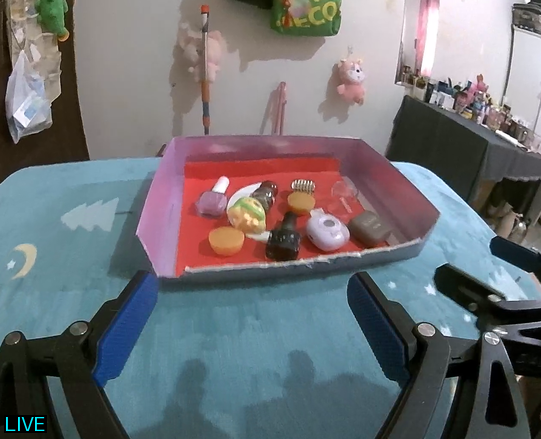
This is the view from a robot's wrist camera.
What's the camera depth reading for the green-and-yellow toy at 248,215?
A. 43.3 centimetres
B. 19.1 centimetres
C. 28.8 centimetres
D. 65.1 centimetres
C
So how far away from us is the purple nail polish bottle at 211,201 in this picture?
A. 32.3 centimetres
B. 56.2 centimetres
A
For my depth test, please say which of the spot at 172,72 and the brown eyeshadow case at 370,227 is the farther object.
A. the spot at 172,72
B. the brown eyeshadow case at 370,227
A
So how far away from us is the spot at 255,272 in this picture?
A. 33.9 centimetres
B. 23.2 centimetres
B
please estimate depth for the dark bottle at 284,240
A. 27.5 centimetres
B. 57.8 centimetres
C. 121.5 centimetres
A
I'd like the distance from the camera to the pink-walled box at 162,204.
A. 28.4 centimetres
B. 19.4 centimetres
A
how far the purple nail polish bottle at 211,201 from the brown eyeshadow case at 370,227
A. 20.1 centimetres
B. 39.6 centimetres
A
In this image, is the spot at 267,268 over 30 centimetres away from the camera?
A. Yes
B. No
B
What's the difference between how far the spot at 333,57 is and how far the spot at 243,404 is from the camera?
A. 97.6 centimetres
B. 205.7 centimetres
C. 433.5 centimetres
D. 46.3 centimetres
A
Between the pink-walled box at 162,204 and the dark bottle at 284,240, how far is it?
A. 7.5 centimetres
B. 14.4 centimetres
B
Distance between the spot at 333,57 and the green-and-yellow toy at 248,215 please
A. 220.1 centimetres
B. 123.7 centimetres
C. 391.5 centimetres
B
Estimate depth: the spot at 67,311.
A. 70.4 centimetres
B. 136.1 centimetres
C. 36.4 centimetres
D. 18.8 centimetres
D
